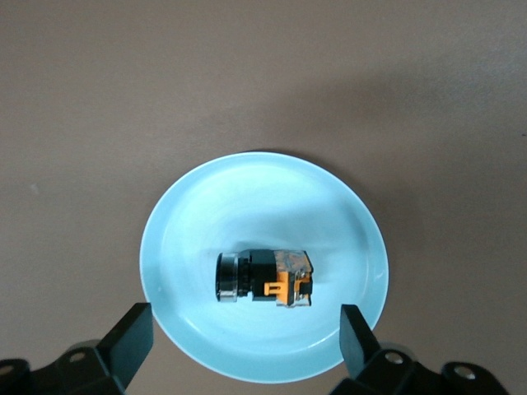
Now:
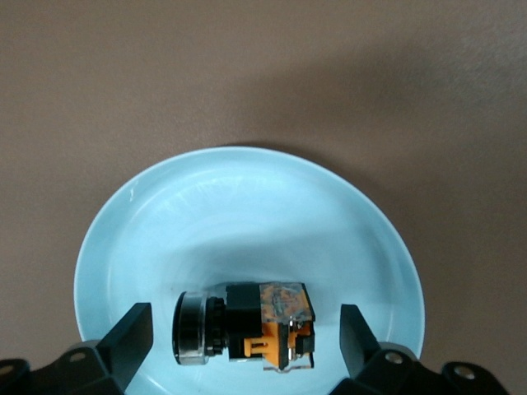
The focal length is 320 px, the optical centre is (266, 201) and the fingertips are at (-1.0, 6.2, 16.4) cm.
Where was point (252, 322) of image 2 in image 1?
[270, 272]
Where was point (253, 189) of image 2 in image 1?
[271, 182]
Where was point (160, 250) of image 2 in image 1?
[202, 224]
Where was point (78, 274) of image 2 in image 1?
[144, 240]
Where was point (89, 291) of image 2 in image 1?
[149, 254]
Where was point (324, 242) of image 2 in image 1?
[321, 220]
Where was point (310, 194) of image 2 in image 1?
[312, 186]
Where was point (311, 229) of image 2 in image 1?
[312, 211]
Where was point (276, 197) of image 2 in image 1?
[287, 188]
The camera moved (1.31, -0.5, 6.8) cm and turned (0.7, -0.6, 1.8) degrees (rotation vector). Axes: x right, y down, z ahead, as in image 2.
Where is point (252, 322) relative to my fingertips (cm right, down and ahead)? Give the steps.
Match in image 1: (270, 272)
Lens distortion: small
With the camera's turn undone = (270, 272) rotated by (-0.7, 0.6, -1.8) degrees = (276, 276)
Shift in y = 276 - 322 = -46 px
Pixels from centre = 276 - 201 = 75 px
Depth = (focal length * move down - pixels from centre * move ahead) / shift = (320 * (-0.5) - 75 * 6.8) / (-46) = (-160 - 510) / (-46) = -670 / (-46) = 14.6 cm
Right of the camera = (x - centre x) * depth / focal length = (252 - 266) * 14.6 / 320 = -0.6 cm
Down from the camera = (y - centre y) * depth / focal length = (322 - 201) * 14.6 / 320 = 5.5 cm
Offset = (right, down, depth) - fingertips = (-0.6, 5.5, 14.6) - (-1.0, 6.2, 16.4) = (0.4, -0.7, -1.8) cm
Between the fingers? yes
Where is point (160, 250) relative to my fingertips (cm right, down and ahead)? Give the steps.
Match in image 1: (202, 224)
Lens distortion: small
With the camera's turn undone = (202, 224) rotated by (-0.7, 0.6, -1.8) degrees = (206, 230)
Shift in x = 206 - 160 = 46 px
Pixels from centre = 206 - 266 = -60 px
Depth = (focal length * move right - pixels from centre * move ahead) / shift = (320 * 1.31 - (-60) * 6.8) / 46 = (419.2 - (-408)) / 46 = 827.2 / 46 = 18.0 cm
Right of the camera = (x - centre x) * depth / focal length = (160 - 266) * 18.0 / 320 = -6.0 cm
Down from the camera = (y - centre y) * depth / focal length = (250 - 201) * 18.0 / 320 = 2.8 cm
Offset = (right, down, depth) - fingertips = (-6.0, 2.8, 18.0) - (-1.0, 6.2, 16.4) = (-5.0, -3.4, 1.6) cm
Between the fingers? no
